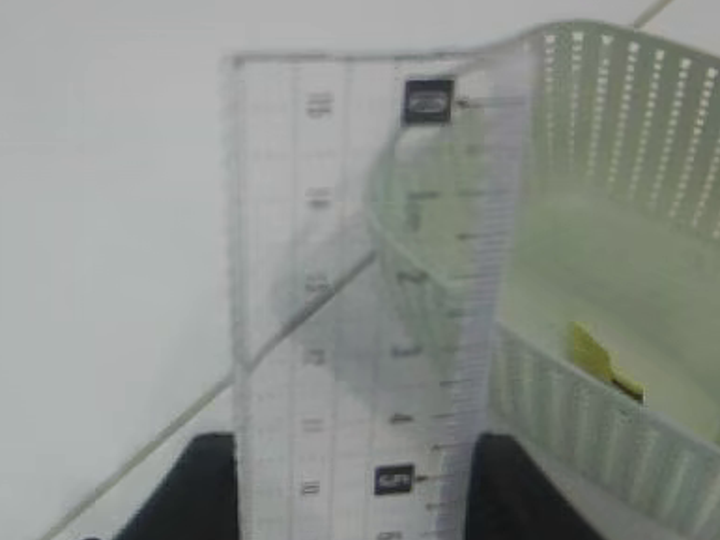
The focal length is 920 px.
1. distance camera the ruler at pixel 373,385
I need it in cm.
Roughly 11.0 centimetres.
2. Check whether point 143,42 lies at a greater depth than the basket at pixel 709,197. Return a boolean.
true
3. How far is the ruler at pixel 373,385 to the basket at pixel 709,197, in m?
I get 0.338 metres.
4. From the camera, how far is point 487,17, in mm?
541 millimetres or so.
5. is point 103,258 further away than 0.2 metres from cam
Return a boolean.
true
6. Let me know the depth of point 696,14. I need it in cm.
Looks like 52.5 centimetres.
